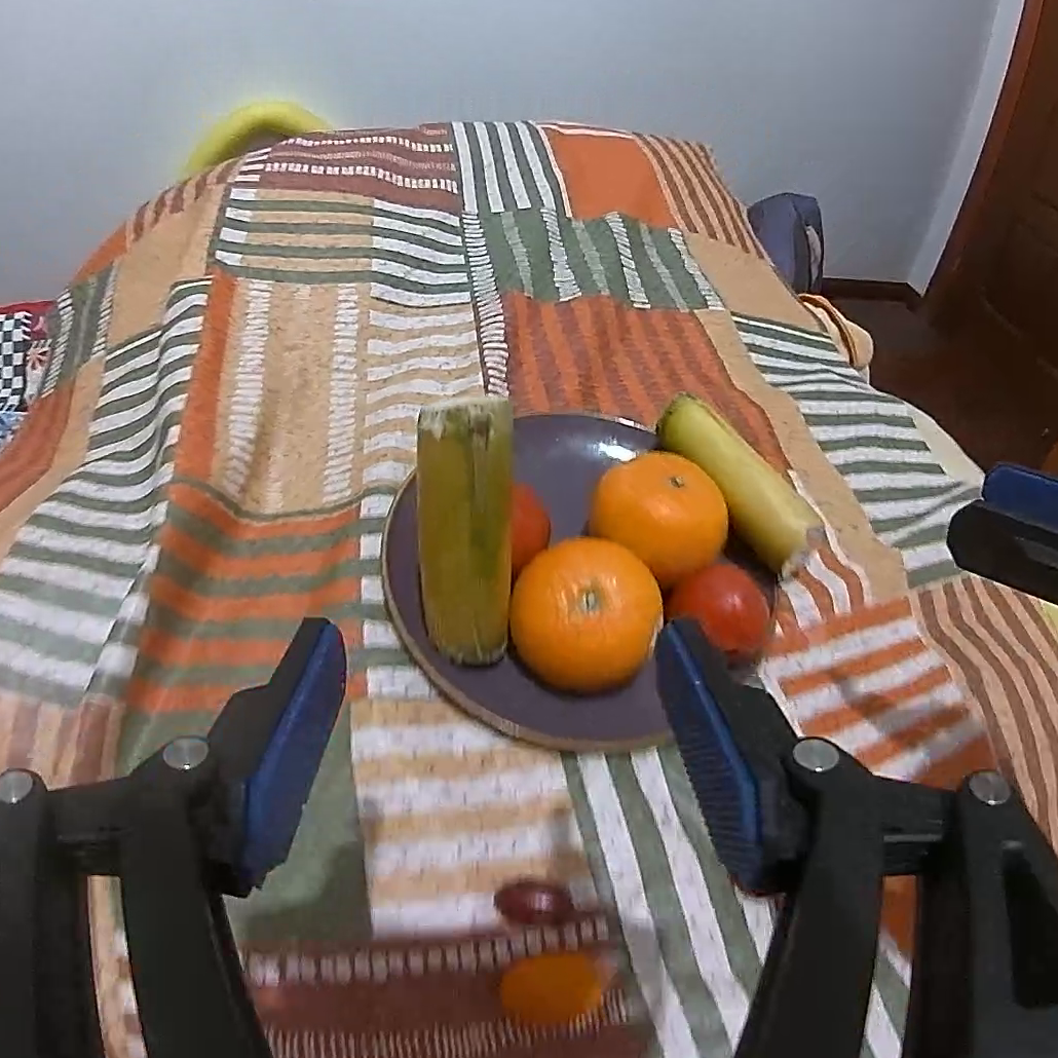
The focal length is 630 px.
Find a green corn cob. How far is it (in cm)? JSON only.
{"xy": [465, 530], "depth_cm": 22.3}
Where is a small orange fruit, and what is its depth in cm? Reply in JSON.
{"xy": [550, 986], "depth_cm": 15.2}
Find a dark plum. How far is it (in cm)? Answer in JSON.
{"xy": [532, 900], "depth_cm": 18.5}
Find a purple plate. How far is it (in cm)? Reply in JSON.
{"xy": [586, 719], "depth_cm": 25.0}
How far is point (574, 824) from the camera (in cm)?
21.8
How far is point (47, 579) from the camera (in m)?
0.25
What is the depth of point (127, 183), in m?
1.04
